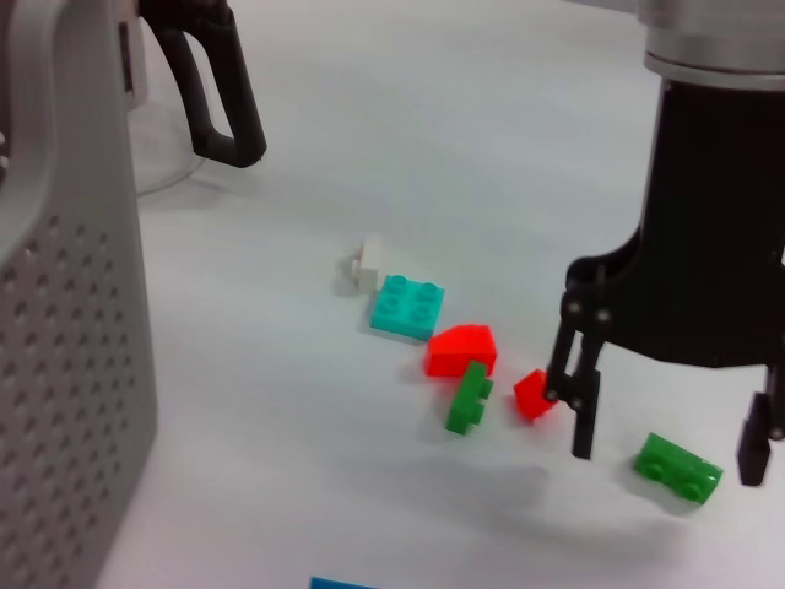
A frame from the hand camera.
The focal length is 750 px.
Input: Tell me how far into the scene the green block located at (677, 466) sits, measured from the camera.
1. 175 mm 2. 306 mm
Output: 2. 306 mm
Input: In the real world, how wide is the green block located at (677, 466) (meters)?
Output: 0.017 m.
